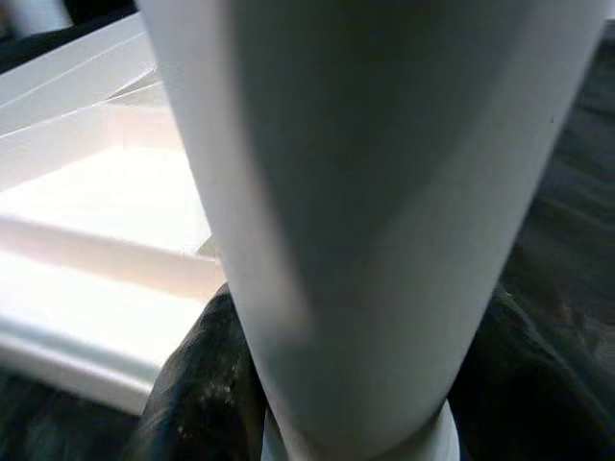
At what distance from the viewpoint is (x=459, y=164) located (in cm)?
4.6

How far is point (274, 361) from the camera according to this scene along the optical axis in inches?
2.26

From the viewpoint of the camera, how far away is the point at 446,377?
0.198 ft

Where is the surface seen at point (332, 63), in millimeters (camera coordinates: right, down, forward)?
(2, -16, 39)

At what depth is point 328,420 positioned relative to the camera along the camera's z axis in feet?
0.192

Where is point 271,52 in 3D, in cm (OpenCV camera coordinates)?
(-0.4, -1.7, 3.9)

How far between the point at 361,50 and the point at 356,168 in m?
0.012

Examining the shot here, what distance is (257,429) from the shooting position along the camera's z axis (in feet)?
0.204

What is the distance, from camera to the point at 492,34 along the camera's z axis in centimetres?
3.9

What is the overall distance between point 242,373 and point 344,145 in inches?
1.54

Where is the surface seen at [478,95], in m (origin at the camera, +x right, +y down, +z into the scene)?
(0.018, -0.014, 0.042)

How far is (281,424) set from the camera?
66mm

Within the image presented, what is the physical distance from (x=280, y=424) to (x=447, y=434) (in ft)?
0.098

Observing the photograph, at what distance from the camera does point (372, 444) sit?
0.061m

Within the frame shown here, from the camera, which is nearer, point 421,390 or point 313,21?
point 313,21

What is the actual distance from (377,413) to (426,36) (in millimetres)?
50

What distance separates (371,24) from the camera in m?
0.037

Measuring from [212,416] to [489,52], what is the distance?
0.057 m
